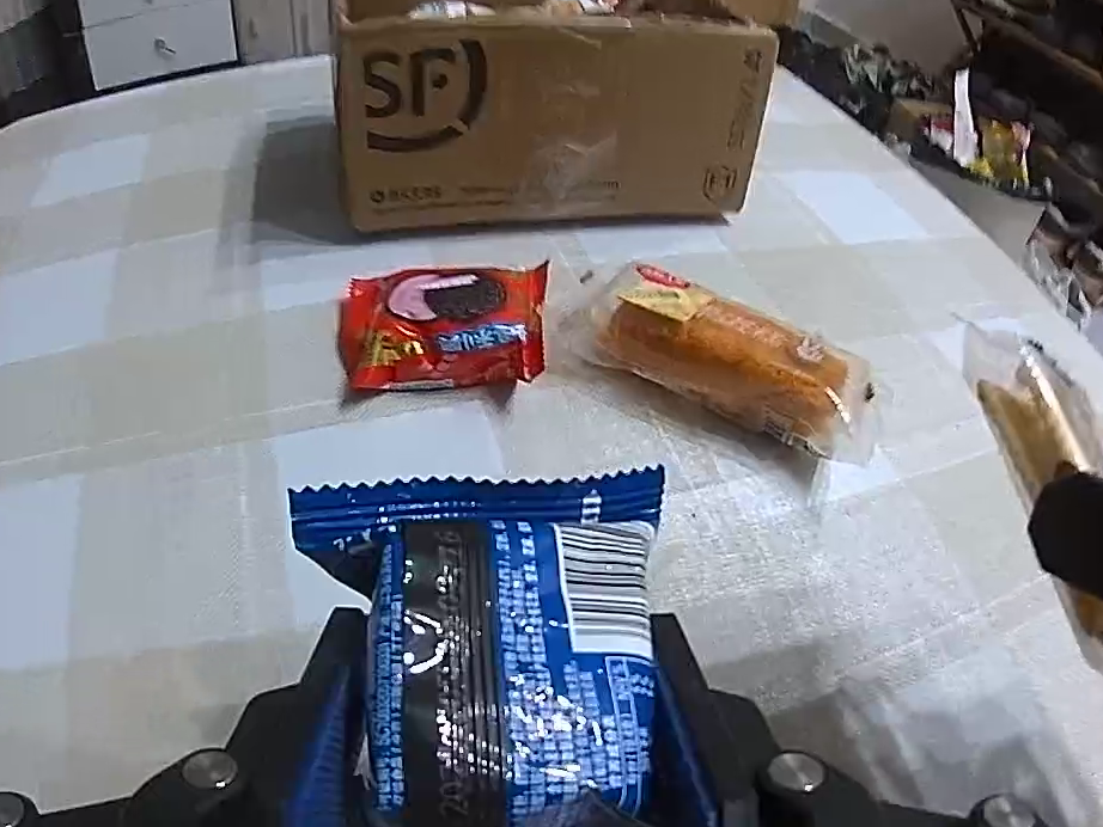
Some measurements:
Which is nearer to us in this shot, the checked tablecloth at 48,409 or the blue cookie pack at 515,672? blue cookie pack
Which is nearer to us in this shot, the open SF cardboard box or the orange bread pack at 736,355? orange bread pack
From end to end, how long is the red cookie pack at 449,325? Answer in centimetres. Leave out the unit. 9.2
